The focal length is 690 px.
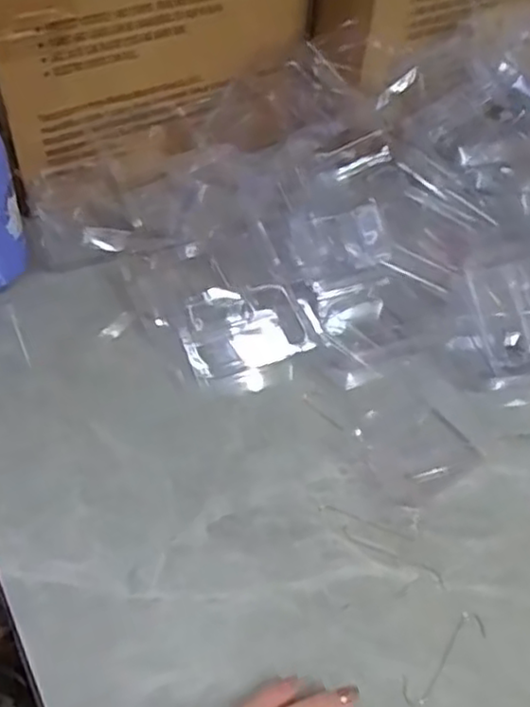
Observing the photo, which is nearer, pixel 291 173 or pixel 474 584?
pixel 474 584

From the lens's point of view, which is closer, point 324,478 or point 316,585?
point 316,585

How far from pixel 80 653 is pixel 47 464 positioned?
4.66 inches

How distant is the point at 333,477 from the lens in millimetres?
444

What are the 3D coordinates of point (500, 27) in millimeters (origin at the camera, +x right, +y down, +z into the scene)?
(223, -308, 637)

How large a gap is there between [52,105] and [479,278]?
14.01 inches

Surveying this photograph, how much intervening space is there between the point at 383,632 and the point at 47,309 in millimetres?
327

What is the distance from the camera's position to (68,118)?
540 mm

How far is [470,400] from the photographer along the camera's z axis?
489 millimetres

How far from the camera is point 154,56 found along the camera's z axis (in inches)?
21.59

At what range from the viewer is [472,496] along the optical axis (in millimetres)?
441

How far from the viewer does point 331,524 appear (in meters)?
0.424

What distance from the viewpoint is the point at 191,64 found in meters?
0.574

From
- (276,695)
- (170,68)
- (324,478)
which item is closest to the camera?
(276,695)

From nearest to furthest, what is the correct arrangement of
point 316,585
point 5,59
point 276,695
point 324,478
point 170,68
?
point 276,695 < point 316,585 < point 324,478 < point 5,59 < point 170,68

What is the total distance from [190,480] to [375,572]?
0.124 metres

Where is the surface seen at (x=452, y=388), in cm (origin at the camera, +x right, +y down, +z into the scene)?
(13.5, 2.4, 49.3)

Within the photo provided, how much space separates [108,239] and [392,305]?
226 millimetres

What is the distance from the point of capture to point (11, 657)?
0.626 m

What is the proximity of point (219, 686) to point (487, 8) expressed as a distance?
0.610 meters

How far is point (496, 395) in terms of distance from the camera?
492 mm

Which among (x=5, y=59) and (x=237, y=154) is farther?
(x=237, y=154)

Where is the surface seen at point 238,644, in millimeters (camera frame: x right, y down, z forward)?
(-13, 154, 371)
